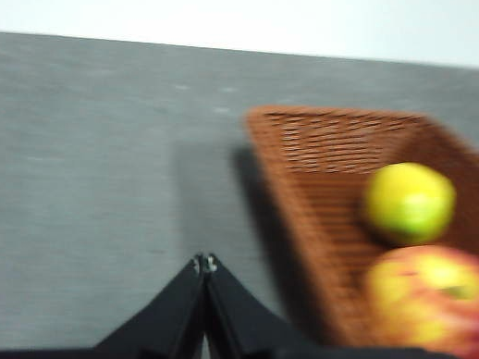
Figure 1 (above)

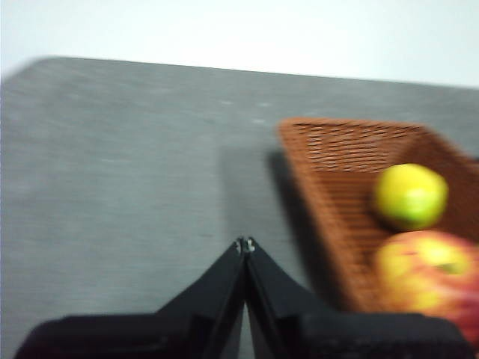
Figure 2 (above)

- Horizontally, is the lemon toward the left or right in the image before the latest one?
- right
